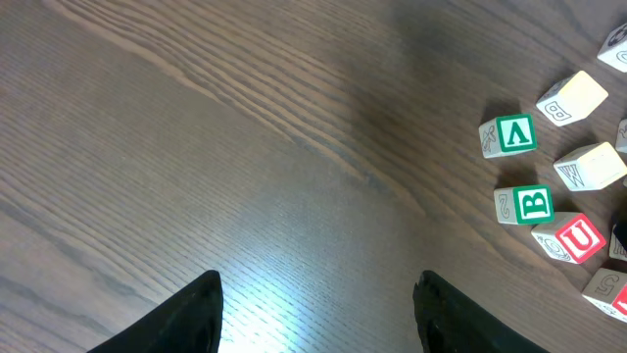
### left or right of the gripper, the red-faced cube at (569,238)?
The red-faced cube at (569,238)? right.

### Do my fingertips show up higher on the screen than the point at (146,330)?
Yes.

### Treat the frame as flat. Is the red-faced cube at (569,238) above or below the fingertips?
In the frame, the red-faced cube at (569,238) is above the fingertips.

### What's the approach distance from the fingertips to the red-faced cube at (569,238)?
About 13.3 centimeters along the axis.

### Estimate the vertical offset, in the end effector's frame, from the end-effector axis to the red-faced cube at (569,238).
Shift 8.2 centimeters down.

